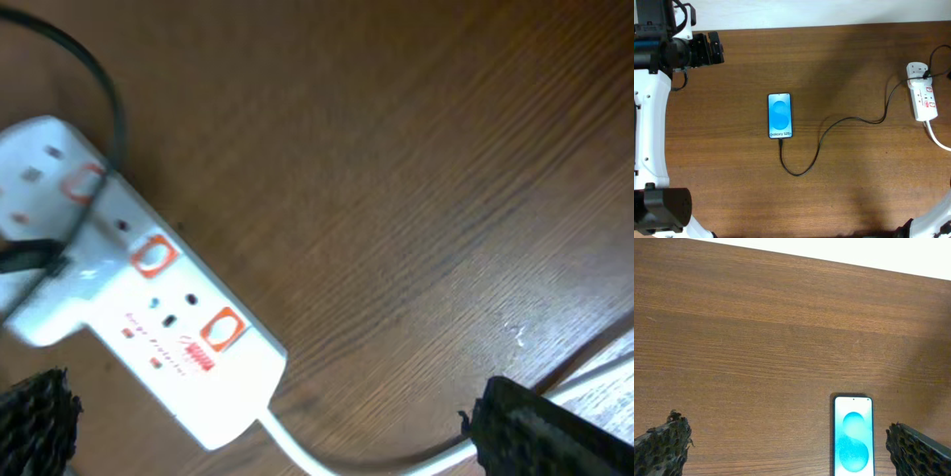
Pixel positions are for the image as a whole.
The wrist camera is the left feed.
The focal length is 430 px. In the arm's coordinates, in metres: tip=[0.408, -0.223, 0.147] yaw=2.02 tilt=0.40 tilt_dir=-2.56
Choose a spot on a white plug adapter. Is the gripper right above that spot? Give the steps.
White plug adapter: pixel (38, 303)
Spot straight below the gripper: (294, 287)
Offset right in the image ~ -0.119 m
Offset up in the image ~ -0.001 m
Image right, in the arm's axes = (cos(yaw), sin(yaw)) = (cos(2.02), sin(2.02)) = (-0.434, 0.901)
Image up, in the arm's axes = (-sin(yaw), cos(yaw)) = (-0.901, -0.434)
Move = offset right * image right + offset up * image up = -0.119 * (-0.434, 0.901) + (-0.001) * (-0.901, -0.434) = (0.053, -0.107) m
New position = tip + move = (0.408, -0.223) + (0.053, -0.107) = (0.461, -0.330) m
Length of the move = sqrt(0.053**2 + (-0.107)**2) = 0.119 m
Lined up (within 0.02 m)? 0.119 >= 0.02, so no
